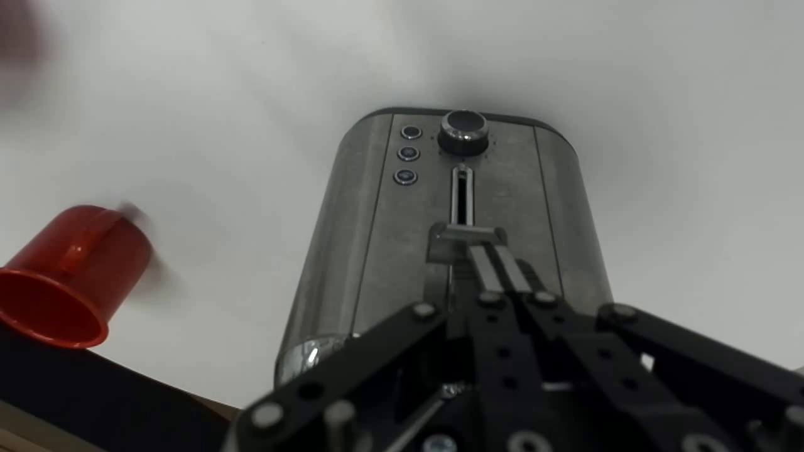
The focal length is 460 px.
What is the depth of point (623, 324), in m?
0.117
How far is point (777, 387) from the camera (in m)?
0.095
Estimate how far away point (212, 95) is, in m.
0.300
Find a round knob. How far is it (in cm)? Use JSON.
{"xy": [464, 133], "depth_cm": 23.4}
